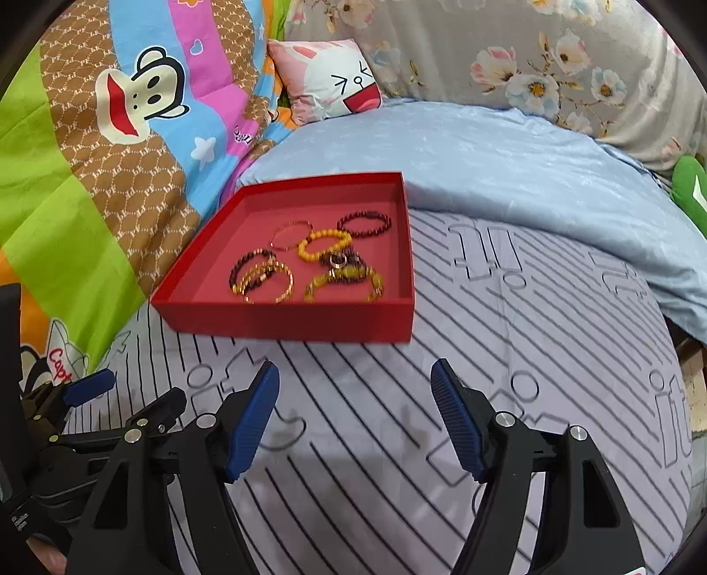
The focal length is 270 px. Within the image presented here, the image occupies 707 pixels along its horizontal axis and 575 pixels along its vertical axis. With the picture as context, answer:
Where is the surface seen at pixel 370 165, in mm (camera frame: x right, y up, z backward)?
(24, 206, -394)

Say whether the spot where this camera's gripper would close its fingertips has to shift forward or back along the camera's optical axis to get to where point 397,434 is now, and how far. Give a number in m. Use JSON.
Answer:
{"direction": "forward", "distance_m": 0.034}

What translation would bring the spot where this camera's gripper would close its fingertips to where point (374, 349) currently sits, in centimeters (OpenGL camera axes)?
(1.4, -0.4, -8.4)

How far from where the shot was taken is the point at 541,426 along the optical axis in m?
0.15

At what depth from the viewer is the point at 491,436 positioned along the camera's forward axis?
69 millimetres

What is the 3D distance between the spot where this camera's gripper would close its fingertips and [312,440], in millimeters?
76

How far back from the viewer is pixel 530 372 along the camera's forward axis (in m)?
0.18

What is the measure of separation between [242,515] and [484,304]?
25.9cm

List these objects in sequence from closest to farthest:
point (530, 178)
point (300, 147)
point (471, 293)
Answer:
point (471, 293), point (530, 178), point (300, 147)

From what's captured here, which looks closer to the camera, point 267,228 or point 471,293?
point 471,293

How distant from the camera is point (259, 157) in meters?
0.50

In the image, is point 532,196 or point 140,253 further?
point 532,196

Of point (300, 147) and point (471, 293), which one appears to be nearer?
point (471, 293)

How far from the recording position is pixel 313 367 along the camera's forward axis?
0.21m

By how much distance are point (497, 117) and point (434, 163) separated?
0.63m

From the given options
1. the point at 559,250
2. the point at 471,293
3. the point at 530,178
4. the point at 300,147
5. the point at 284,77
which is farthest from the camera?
the point at 284,77

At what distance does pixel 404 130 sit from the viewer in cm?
56.0

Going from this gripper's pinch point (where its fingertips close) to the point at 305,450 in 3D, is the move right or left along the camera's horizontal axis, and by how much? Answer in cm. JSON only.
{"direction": "left", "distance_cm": 3.4}

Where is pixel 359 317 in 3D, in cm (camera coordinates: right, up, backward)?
(0.3, -1.4, -19.3)

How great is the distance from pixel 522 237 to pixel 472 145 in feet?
0.97

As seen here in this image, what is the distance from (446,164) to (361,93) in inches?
23.42

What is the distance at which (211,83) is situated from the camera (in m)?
0.37

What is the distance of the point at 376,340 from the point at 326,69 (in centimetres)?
86.5

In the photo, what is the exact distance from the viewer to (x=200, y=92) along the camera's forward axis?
361 millimetres

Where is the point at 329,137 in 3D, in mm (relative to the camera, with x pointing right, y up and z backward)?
(-57, 366, -551)

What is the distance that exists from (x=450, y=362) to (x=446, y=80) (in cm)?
106.0

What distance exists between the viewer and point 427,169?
0.38 meters
